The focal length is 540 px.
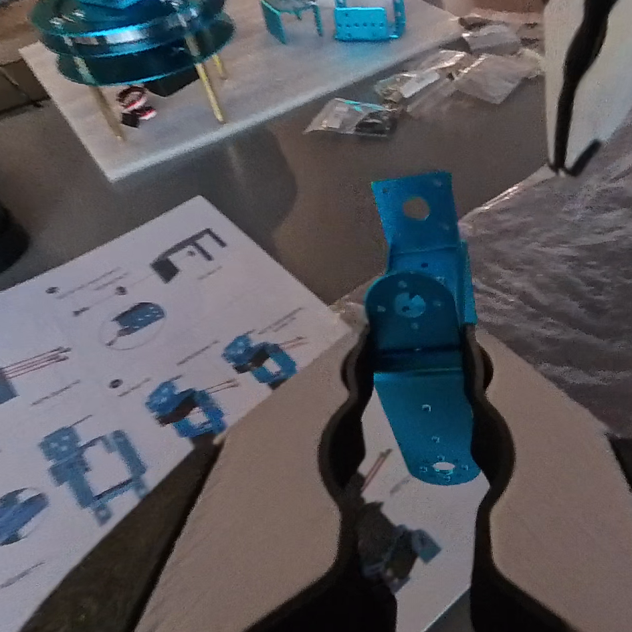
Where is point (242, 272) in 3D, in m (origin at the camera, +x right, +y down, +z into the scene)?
(-0.036, -0.020, 0.313)

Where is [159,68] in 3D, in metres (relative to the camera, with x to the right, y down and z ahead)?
(-0.090, -0.149, 0.385)

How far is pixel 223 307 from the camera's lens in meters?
0.297

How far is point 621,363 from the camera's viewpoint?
0.214 m

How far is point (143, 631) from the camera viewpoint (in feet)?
0.214

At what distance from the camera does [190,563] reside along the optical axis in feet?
0.240

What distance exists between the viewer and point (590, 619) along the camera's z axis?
5.6 centimetres

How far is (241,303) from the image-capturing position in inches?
11.63

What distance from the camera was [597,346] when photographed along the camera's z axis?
0.730ft

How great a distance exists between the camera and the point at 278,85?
0.452 metres

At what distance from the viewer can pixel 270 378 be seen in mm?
256
